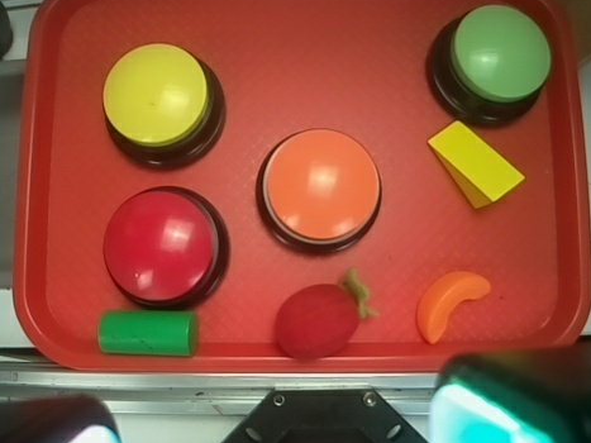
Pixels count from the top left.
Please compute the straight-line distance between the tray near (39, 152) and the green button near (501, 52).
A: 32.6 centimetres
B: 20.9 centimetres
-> A
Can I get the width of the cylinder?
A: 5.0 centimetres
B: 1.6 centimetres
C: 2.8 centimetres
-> C
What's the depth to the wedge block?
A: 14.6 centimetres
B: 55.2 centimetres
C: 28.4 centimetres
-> C
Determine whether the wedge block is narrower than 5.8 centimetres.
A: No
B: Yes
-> B
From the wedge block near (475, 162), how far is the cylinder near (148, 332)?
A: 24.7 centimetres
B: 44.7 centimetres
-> A
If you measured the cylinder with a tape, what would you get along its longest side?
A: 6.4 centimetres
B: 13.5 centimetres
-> A
